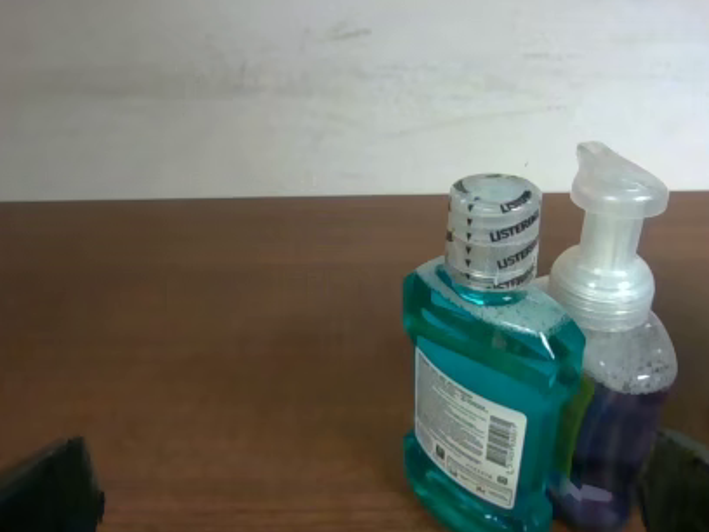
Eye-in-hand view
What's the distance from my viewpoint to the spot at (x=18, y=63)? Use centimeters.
From the look of it, the spot at (x=18, y=63) is 58.7cm from the camera.
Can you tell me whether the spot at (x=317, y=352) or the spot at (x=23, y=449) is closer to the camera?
Of the spot at (x=317, y=352) and the spot at (x=23, y=449), the camera is closer to the spot at (x=23, y=449).
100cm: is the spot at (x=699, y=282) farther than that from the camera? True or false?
False
